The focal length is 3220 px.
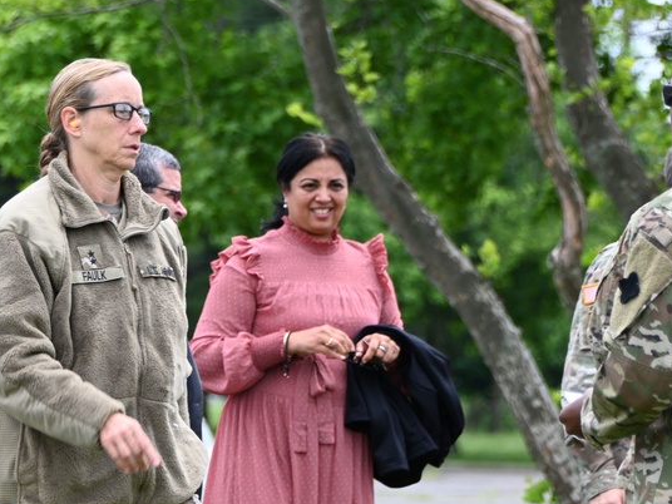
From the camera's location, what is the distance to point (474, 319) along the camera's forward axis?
64.3 feet

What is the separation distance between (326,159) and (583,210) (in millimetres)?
6580

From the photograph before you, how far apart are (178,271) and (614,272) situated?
95.9 inches

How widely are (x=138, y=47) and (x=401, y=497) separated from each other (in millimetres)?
22552

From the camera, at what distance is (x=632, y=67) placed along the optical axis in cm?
2002

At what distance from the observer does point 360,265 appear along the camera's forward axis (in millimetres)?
12330

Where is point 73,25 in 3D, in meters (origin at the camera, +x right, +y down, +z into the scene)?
(-2.76, -2.38, 33.87)

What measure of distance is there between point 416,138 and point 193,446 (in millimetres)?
25315

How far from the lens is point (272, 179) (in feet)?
115

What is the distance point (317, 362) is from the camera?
38.7 feet

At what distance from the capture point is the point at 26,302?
848 centimetres

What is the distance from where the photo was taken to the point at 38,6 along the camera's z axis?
22.8 metres

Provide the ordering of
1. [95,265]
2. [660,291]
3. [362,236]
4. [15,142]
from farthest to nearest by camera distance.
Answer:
[362,236] → [15,142] → [95,265] → [660,291]

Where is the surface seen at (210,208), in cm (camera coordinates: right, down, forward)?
(-133, -46, 3393)

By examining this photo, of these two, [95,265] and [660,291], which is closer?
[660,291]

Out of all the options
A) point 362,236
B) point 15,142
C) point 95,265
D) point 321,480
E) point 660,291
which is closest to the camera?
point 660,291

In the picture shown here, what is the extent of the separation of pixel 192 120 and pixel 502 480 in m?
34.2

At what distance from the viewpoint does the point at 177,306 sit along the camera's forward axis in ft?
30.3

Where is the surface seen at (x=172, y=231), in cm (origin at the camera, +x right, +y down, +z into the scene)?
(-48, -6, 954)

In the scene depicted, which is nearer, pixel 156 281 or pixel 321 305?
pixel 156 281

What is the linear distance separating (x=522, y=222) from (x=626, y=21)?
5295 centimetres

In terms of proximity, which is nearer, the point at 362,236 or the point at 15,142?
the point at 15,142

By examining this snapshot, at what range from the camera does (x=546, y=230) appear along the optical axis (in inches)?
2700
